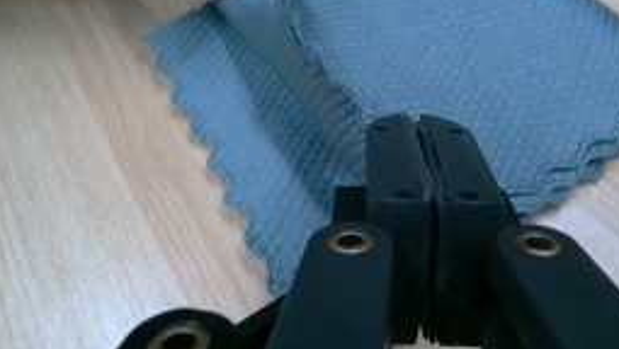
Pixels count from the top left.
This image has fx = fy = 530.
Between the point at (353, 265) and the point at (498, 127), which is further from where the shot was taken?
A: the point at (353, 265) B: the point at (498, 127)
B
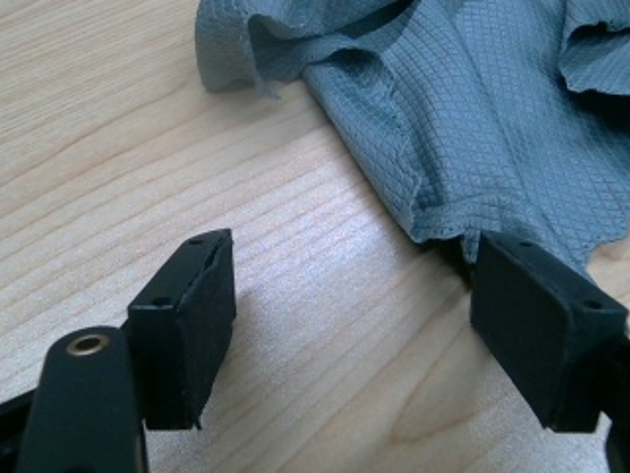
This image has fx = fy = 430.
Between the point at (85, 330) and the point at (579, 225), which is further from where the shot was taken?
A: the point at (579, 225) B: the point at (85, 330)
A
